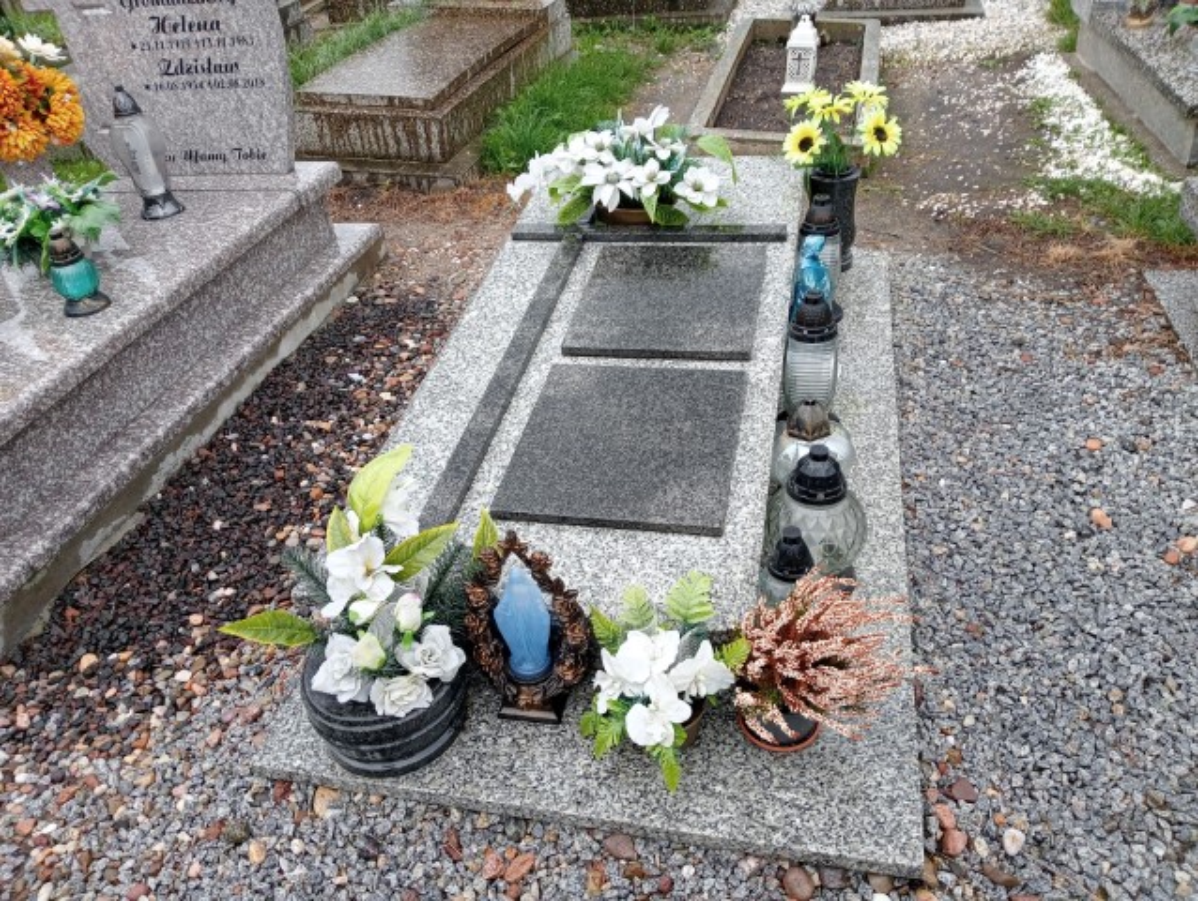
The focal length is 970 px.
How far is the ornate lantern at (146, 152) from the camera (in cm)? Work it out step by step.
Edges: (118, 85), (163, 219)
True size ≈ 39.6 cm
Size in pixels = √((163 − 118)² + (219 − 85)²) = 141 px
Depth = focal length × true size ÷ size in pixels = 970 × 39.6 ÷ 141 = 272.4 cm
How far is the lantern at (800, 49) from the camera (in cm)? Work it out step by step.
Edges: (806, 13), (796, 94)
True size ≈ 37.6 cm
Size in pixels = √((806 − 796)² + (94 − 13)²) = 82 px
Depth = focal length × true size ÷ size in pixels = 970 × 37.6 ÷ 82 = 444.8 cm
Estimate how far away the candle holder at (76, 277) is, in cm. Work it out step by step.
Edges: (55, 229), (90, 315)
True size ≈ 21.5 cm
Size in pixels = √((90 − 55)² + (315 − 229)²) = 93 px
Depth = focal length × true size ÷ size in pixels = 970 × 21.5 ÷ 93 = 224.2 cm
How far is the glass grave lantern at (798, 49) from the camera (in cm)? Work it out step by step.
Edges: (806, 13), (796, 94)
True size ≈ 37.6 cm
Size in pixels = √((806 − 796)² + (94 − 13)²) = 82 px
Depth = focal length × true size ÷ size in pixels = 970 × 37.6 ÷ 82 = 444.8 cm
